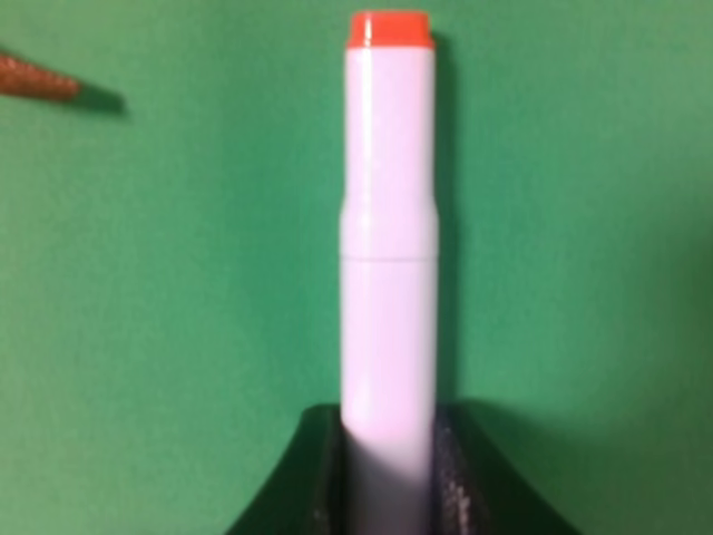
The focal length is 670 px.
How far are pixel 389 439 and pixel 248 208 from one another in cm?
4.6

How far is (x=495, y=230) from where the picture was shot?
0.121 meters

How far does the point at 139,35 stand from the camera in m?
0.112

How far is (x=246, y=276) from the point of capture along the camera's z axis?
4.73 inches

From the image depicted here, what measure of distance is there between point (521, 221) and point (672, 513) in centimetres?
5.2

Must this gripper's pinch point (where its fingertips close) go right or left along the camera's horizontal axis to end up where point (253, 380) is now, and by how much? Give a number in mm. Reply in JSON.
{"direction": "left", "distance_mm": 23}

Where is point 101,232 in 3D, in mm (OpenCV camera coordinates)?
(-44, -7, 117)

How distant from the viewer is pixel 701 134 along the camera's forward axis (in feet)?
0.397

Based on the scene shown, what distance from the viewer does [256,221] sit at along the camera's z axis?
0.119 meters

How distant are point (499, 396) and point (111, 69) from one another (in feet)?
0.294

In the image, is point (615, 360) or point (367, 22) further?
point (615, 360)

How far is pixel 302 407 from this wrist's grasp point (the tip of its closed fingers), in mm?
16

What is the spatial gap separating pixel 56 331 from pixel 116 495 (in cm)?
3.4

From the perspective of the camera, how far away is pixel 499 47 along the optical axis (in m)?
0.116

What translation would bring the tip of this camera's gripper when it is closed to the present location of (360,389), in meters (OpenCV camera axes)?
(-0.004, -0.011, -0.010)

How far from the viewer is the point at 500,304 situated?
0.406 ft

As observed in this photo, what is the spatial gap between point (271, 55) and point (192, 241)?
35 millimetres

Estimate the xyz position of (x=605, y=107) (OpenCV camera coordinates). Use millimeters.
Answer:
(44, -29, 119)

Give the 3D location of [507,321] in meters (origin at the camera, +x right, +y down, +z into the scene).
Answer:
(0.028, 0.009, 0.124)

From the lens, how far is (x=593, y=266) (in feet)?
0.406

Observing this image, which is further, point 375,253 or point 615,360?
point 615,360

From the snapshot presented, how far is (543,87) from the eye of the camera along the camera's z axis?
11.8 centimetres

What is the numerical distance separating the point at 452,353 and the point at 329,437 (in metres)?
0.031
